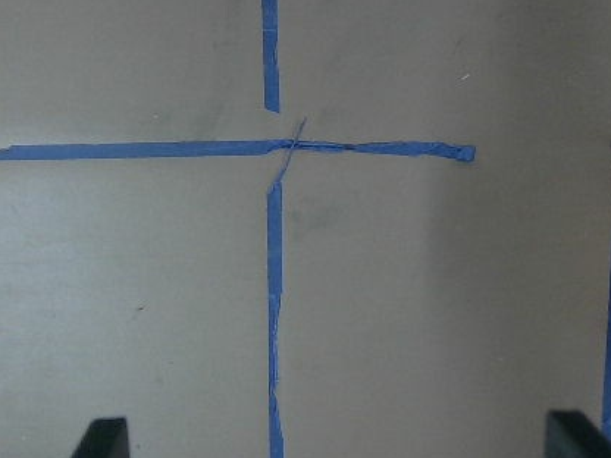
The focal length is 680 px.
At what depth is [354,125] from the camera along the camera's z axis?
456 mm

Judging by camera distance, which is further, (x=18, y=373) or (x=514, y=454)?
(x=514, y=454)

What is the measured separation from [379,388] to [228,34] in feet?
0.877

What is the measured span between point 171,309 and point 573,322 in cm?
28.3

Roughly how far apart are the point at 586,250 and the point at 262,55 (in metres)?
0.262

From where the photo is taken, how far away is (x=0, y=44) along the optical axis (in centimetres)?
43.0

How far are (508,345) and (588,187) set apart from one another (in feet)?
0.406

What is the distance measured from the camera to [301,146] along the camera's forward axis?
0.457m

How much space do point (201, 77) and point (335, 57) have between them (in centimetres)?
8.9

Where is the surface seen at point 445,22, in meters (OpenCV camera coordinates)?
(0.093, -0.136, 0.446)

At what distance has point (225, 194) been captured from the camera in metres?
0.460

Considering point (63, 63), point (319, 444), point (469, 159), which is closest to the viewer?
point (63, 63)

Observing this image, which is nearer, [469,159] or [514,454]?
[469,159]

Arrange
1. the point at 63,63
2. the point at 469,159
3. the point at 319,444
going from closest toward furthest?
the point at 63,63 → the point at 469,159 → the point at 319,444

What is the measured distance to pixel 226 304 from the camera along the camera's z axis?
475 mm

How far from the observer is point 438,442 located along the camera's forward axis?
0.506 meters

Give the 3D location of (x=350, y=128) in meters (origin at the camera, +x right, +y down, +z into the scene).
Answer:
(0.030, -0.068, 0.456)

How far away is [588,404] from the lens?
19.99 inches

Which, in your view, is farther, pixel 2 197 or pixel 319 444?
pixel 319 444

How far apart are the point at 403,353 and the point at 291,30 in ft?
0.776

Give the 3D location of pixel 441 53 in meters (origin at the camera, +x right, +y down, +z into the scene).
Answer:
(0.090, -0.117, 0.450)

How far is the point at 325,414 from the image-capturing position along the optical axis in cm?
49.6

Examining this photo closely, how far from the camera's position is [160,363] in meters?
0.480
